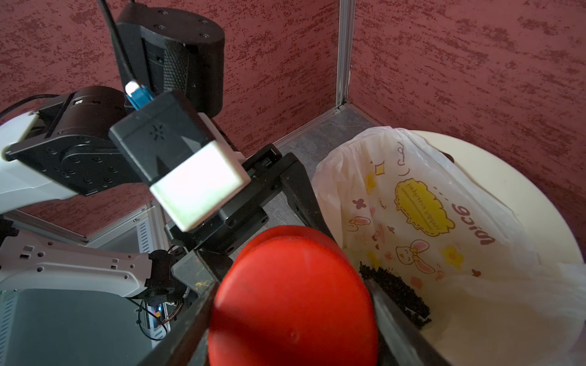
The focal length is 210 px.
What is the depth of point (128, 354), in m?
0.46
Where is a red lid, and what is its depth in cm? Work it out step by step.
Position in the image: (294, 301)
Edges: (215, 295), (369, 295)
Apparent size = 369 − 215 = 154 px
Actual size ≈ 5.9 cm
Distance = focal length × actual size / apparent size = 210 × 5.9 / 154 = 8.0 cm
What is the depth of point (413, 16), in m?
0.48
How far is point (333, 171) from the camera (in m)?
0.29
